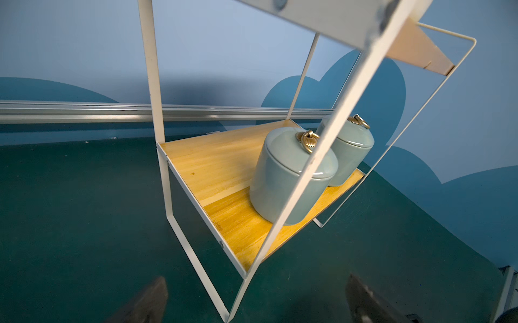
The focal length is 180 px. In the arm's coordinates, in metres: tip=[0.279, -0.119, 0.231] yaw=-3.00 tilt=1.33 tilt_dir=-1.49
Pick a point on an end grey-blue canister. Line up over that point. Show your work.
End grey-blue canister: at (283, 157)
Going straight down, the gripper lands: below the image
Offset right in the image ≈ 0.022 m
Offset up in the image ≈ 0.089 m
Image right, in the arm's axes = (cos(yaw), sin(yaw)) = (cos(-3.00), sin(-3.00)) = (-0.990, -0.141)
Image up, in the arm's axes = (-sin(yaw), cos(yaw)) = (0.141, -0.990)
Move = offset right × image right + offset up × image up = 0.022 × (-0.990, -0.141) + 0.089 × (0.141, -0.990) = (-0.009, -0.091) m
New position = tip + move = (0.279, -0.119) + (-0.009, -0.091) = (0.270, -0.210) m
Length of the move = √((-0.009)² + (-0.091)²) = 0.091 m
Lined up before the move (within 0.02 m)? 0.091 ≥ 0.02, so no
